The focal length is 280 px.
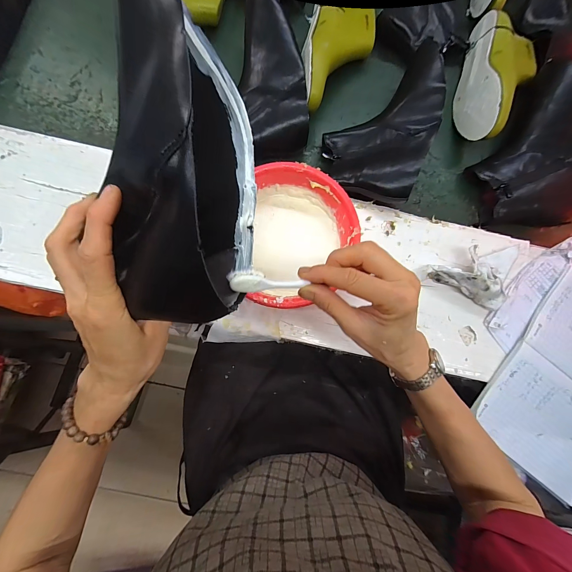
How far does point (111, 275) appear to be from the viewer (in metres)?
0.20

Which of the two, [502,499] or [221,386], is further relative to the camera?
[221,386]

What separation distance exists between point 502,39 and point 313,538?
77.8 cm

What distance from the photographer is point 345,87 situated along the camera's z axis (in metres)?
0.53

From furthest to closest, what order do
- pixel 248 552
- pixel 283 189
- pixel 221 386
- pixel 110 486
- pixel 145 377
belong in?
pixel 110 486 > pixel 221 386 > pixel 283 189 > pixel 145 377 > pixel 248 552

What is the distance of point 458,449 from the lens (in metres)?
0.29

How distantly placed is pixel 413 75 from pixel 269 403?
23.03 inches

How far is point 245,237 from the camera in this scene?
23.2cm

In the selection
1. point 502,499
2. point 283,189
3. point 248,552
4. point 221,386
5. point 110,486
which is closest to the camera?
point 248,552

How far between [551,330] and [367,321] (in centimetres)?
39.1

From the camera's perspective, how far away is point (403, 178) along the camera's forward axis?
0.41 meters

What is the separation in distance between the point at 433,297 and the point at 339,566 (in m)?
0.36

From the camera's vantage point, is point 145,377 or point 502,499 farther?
point 502,499

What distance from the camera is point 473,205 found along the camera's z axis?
1.640 feet

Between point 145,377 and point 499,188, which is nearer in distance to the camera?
point 145,377

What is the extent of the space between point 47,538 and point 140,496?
1.02m

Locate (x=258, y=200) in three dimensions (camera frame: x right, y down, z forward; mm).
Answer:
(-40, -125, 406)

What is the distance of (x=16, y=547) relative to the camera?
0.801 ft

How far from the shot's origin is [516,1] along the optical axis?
0.55 meters

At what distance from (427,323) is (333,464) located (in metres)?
0.25

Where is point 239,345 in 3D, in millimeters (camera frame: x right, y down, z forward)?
(-79, 103, 478)

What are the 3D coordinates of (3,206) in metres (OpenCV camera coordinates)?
(-0.424, -0.119, 0.416)

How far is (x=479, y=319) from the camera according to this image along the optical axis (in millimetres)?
441
